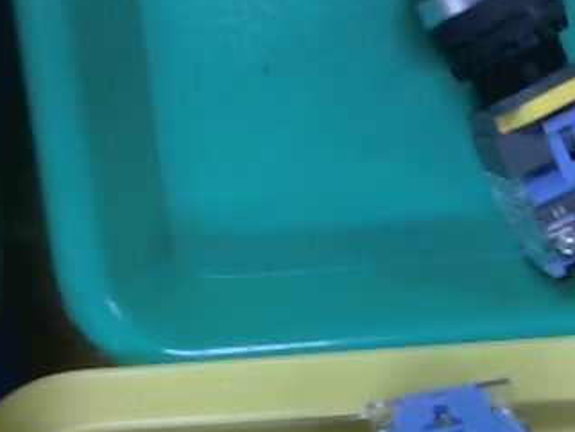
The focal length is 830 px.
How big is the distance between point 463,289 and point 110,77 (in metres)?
0.10

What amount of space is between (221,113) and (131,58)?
24 millimetres

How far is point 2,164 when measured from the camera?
8.37 inches

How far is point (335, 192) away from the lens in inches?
8.15

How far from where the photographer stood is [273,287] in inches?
8.09

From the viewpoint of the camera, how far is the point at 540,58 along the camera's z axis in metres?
0.17

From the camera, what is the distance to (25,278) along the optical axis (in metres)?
0.22

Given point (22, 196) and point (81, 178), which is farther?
point (22, 196)

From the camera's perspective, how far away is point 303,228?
208 millimetres

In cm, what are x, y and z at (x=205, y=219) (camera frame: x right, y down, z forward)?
(-2.0, 0.1, 21.0)

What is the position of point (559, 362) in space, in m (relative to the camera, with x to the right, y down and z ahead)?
(0.061, 0.033, 0.179)

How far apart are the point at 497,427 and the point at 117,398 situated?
84 millimetres

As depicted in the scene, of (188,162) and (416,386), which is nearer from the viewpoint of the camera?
(416,386)

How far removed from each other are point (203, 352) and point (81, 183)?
0.05 meters

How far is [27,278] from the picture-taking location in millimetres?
215

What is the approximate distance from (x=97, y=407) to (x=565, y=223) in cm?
11.0

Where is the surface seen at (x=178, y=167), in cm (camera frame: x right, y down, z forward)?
(-2.6, -1.2, 20.9)

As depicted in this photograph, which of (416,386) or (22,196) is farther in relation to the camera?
(22,196)

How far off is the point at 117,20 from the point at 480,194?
0.10 metres

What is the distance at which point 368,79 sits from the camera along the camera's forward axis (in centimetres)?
20.4

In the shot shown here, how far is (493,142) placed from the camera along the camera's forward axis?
0.17m
